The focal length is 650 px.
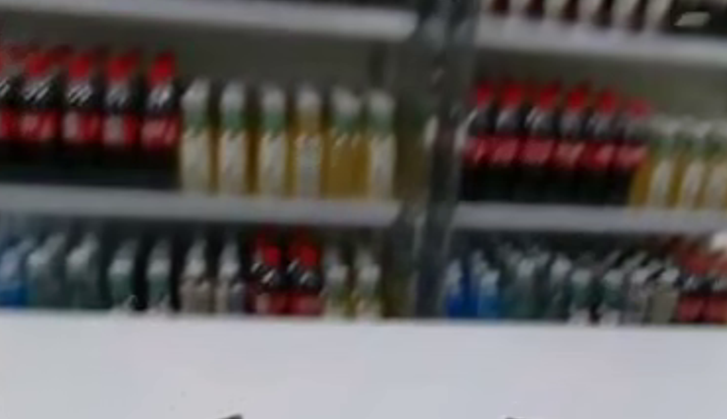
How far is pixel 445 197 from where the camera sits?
1242 millimetres

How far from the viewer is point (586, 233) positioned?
5.481 feet

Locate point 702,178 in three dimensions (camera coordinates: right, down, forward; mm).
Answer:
(747, -66, 1465)

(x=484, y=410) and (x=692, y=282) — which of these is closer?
(x=484, y=410)

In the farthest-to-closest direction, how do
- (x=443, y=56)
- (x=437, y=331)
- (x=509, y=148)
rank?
(x=509, y=148), (x=443, y=56), (x=437, y=331)

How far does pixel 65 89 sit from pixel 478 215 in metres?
0.829

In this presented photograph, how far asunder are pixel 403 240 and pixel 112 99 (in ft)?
2.006

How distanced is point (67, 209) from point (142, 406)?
2.854 ft

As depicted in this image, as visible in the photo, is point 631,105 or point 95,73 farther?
point 631,105

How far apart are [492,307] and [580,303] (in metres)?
0.211

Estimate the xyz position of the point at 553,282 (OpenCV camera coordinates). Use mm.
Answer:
(415, 161, 1429)

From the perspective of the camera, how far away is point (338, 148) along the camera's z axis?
1.301 m

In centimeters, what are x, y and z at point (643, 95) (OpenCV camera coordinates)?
(70.6, -28.3, 169.3)

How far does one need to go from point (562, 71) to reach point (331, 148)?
0.677m

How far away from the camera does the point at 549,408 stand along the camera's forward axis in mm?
491

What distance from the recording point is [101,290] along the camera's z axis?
50.10 inches

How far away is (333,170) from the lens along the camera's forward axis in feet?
4.288

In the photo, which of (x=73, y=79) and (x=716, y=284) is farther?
(x=716, y=284)

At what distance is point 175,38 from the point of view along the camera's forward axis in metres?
1.436

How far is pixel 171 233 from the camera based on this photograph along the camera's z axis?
4.792 feet

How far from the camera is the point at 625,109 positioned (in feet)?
4.756

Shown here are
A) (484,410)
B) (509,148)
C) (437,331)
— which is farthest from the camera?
(509,148)

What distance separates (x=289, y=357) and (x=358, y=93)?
979 mm
